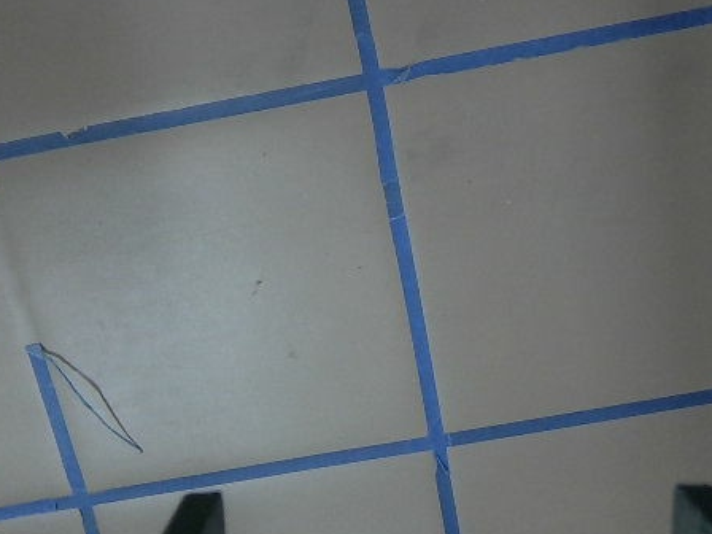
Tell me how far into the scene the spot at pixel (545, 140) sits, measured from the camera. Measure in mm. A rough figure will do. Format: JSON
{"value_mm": 440}
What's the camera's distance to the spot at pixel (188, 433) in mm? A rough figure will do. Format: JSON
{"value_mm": 504}
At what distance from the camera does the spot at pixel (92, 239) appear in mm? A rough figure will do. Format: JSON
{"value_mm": 470}
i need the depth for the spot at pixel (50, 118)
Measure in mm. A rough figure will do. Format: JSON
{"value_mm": 451}
